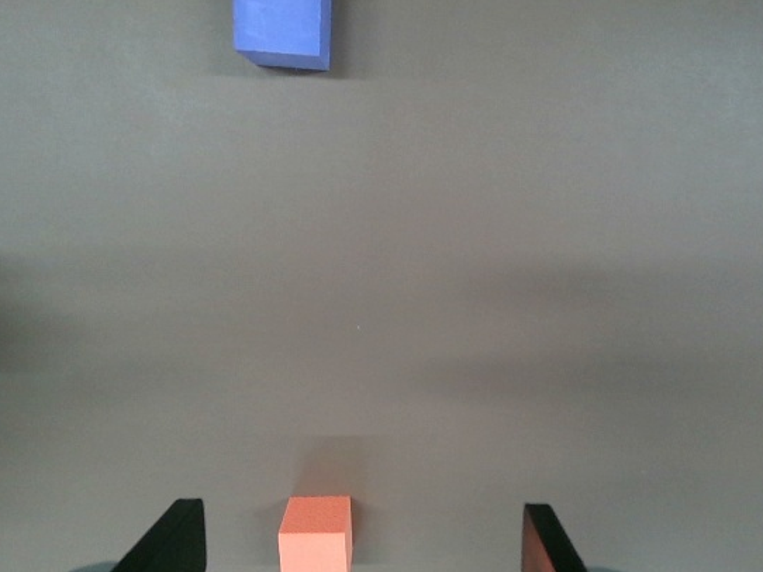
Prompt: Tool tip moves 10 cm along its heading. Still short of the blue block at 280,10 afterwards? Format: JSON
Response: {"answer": true}

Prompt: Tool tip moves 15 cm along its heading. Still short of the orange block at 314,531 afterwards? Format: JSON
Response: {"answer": true}

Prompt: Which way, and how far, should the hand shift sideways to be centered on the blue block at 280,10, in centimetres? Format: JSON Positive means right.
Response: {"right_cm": -7.2}

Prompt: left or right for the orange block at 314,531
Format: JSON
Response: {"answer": "left"}

